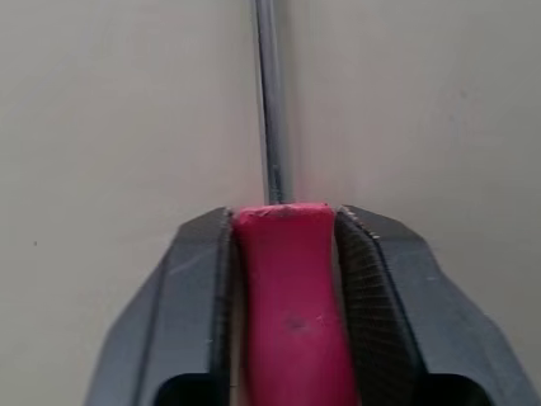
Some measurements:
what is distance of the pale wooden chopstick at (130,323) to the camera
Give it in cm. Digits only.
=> Can't see any pale wooden chopstick
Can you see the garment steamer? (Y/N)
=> N
